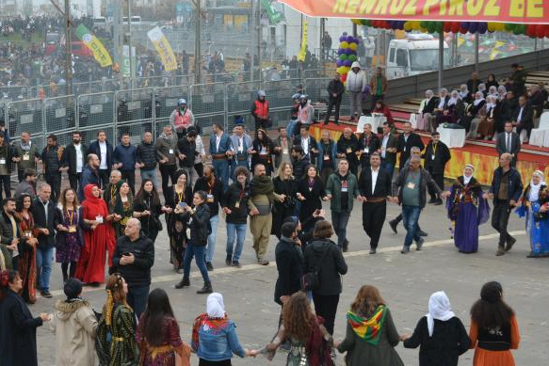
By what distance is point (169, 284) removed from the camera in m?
15.6

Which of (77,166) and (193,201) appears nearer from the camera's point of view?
(193,201)

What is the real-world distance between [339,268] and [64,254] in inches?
202

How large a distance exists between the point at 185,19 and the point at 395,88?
7809 mm

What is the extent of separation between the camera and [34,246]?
1434 centimetres

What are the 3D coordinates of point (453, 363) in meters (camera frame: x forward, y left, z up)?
(9.33, -1.49, -1.51)

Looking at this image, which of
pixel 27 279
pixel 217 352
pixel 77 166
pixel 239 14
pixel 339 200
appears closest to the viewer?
pixel 217 352

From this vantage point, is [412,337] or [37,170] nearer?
[412,337]

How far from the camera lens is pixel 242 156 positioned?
75.6 feet

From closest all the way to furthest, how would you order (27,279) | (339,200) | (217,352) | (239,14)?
(217,352), (27,279), (339,200), (239,14)

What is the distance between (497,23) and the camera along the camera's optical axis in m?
24.0

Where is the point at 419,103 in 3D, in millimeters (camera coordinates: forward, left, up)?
(31581, -4087, 2230)

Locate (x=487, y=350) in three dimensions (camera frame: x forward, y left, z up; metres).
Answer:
(9.25, -1.75, -1.38)

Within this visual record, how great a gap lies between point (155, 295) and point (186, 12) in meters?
27.9

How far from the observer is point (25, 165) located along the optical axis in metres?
21.1

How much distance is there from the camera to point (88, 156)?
19248 mm

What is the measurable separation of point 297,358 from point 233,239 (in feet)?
25.6

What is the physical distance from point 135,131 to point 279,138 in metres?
4.80

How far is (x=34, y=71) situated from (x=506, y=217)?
20.9 meters

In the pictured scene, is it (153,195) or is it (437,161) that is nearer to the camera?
(153,195)

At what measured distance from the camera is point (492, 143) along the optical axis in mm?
25582

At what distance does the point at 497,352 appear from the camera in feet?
30.3

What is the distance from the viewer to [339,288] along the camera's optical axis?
1145cm
